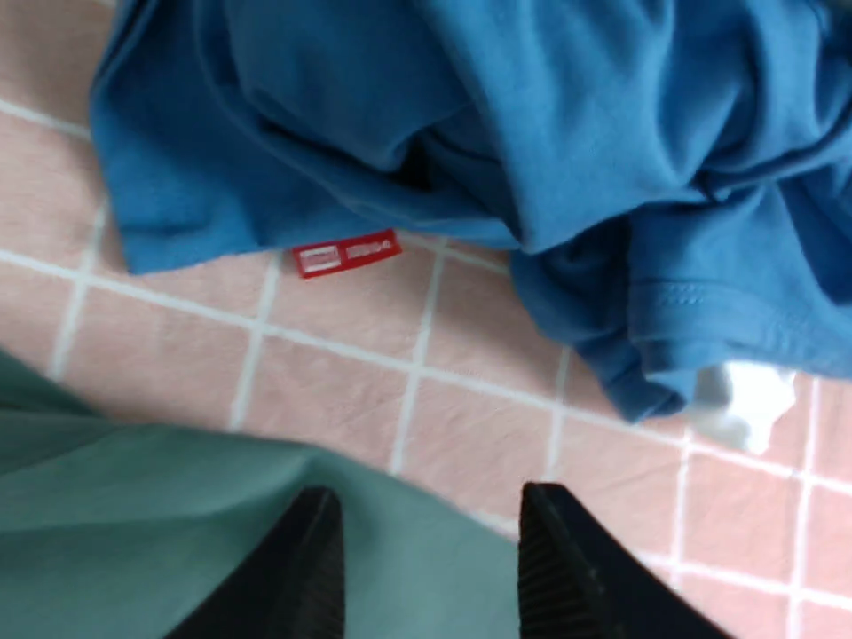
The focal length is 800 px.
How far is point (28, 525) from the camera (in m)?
0.198
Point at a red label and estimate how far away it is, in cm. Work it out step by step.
Position in the image: (337, 256)
Endpoints: (296, 264), (398, 242)
Apparent size = √((398 − 296)² + (264 − 242)²) = 104 px
Real size ≈ 3.0 cm
Distance from the camera = focal length × real size / apparent size = 800 × 3.0 / 104 = 23.1 cm
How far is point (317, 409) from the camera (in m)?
0.224
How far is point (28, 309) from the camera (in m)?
0.204
